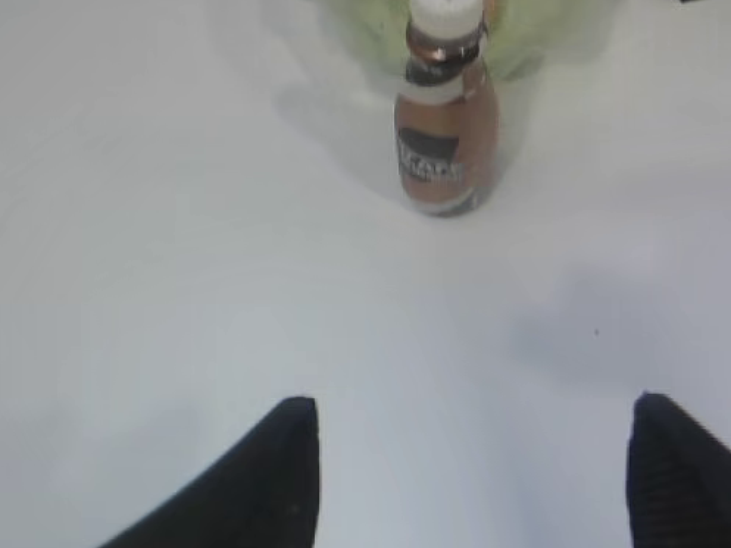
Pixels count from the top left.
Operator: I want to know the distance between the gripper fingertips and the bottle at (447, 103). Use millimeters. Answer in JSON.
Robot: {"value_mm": 255}
